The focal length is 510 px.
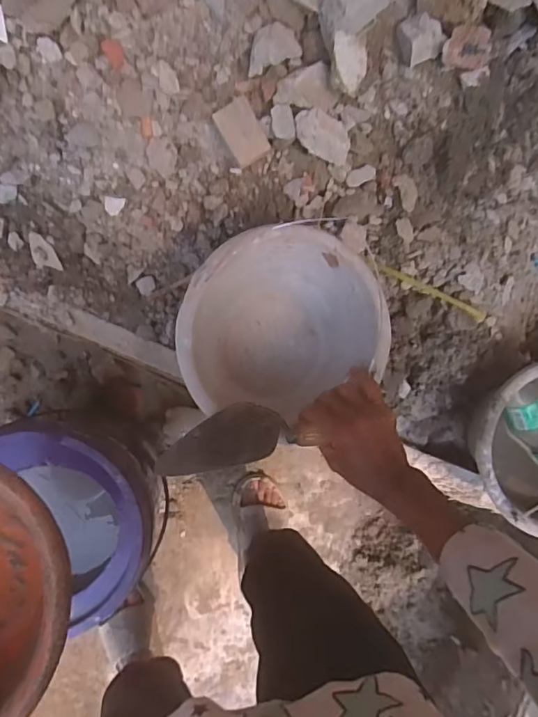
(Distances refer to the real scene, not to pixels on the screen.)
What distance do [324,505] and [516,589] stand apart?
0.74 m

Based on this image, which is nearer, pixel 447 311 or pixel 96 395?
pixel 447 311

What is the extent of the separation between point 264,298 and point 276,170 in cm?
18.1

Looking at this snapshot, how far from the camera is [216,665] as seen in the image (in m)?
1.09

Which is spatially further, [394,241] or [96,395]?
[96,395]

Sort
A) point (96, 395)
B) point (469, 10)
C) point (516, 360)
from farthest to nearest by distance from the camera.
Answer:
point (96, 395) > point (516, 360) > point (469, 10)

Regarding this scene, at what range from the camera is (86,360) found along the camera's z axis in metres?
1.04

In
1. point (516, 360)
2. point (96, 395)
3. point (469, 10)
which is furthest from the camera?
point (96, 395)

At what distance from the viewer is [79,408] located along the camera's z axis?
1.05 m

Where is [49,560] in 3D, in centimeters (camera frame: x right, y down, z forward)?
(-17.5, 16.1, 40.3)

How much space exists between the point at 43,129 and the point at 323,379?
527 mm

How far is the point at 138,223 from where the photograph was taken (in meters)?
0.73

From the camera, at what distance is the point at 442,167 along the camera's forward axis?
0.72 metres

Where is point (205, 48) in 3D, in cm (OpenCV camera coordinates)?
(-8.4, -40.8, 66.3)

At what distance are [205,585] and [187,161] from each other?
0.86m

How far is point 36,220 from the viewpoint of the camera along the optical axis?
73.1cm

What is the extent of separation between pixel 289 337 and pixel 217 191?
23.9cm

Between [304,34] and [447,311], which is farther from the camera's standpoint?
[447,311]

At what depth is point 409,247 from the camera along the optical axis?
74.7 cm

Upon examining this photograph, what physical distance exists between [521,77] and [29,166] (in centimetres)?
72.8

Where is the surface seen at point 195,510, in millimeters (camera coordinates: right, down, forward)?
(-158, 327, 1085)

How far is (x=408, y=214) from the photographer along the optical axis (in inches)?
28.91

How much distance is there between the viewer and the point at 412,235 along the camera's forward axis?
2.429 feet
